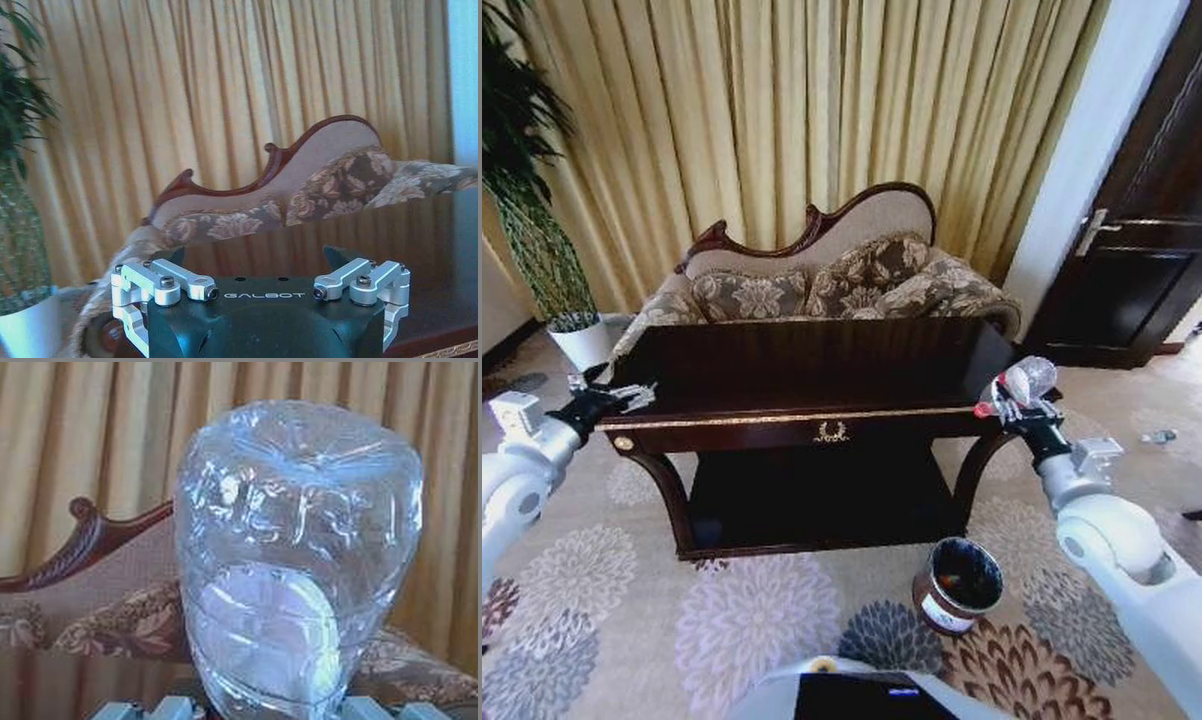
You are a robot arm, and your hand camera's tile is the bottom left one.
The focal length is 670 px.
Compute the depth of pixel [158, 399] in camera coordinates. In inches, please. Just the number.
95.7
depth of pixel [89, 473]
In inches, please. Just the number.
94.8
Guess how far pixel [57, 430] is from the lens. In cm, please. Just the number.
242.1
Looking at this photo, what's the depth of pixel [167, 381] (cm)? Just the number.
244.4
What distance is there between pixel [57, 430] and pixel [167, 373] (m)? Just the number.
0.457
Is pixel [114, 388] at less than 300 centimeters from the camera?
yes
